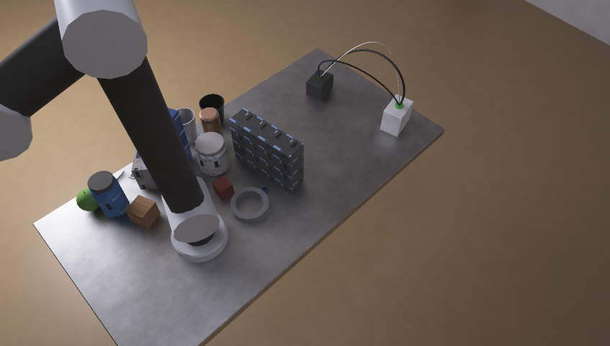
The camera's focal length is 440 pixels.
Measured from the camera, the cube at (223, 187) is 4.0 feet away.
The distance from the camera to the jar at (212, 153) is 4.0 feet.
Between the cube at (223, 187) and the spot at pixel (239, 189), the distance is 0.2 feet.
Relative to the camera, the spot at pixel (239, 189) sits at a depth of 4.1 feet.
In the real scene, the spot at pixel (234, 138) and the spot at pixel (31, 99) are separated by 2.1 feet, point to point.
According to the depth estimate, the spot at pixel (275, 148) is 3.7 feet from the camera.
